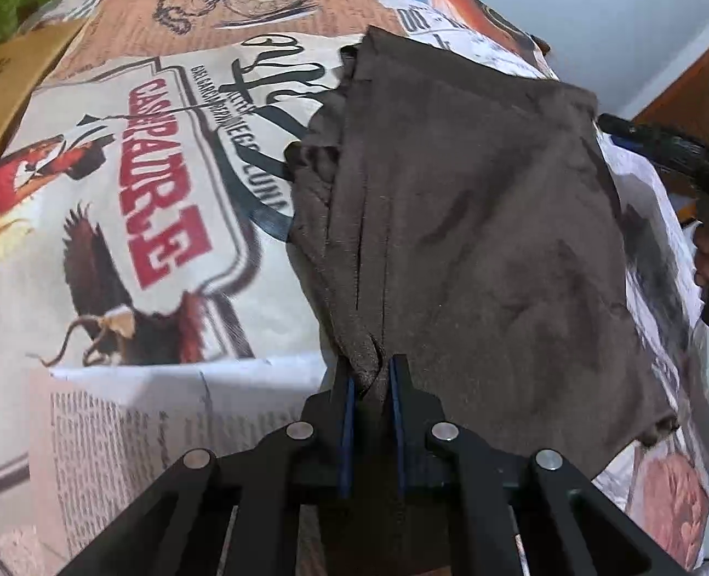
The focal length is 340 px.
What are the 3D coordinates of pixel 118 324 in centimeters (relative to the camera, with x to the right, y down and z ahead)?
(-11.9, 1.9, 13.8)

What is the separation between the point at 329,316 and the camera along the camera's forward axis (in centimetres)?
15.8

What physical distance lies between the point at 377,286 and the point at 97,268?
0.493ft

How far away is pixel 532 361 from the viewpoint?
0.150 metres

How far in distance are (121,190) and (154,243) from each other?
48mm

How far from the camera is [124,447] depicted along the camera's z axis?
11.4 centimetres

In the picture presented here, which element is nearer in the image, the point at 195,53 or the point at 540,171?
the point at 540,171

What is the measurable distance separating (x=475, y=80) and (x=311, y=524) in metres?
0.321

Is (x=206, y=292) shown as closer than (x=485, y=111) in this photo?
Yes

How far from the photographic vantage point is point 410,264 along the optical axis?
6.15 inches

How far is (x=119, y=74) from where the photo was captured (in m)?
0.261

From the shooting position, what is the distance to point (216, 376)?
0.449 ft

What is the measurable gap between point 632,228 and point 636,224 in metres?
0.013

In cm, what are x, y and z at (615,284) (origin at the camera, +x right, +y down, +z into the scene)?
(18.8, -0.2, 19.0)

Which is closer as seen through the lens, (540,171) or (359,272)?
(359,272)

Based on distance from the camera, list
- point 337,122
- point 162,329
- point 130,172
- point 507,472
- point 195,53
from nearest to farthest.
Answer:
point 507,472 → point 162,329 → point 130,172 → point 337,122 → point 195,53

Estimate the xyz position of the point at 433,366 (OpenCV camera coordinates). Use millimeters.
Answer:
(34, 34, 141)

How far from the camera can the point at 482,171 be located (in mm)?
189

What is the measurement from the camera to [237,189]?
0.172m

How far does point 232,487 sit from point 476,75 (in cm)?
31.7

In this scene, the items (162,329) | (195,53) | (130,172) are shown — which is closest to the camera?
(162,329)

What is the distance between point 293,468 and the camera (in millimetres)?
68

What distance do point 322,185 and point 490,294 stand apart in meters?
0.104
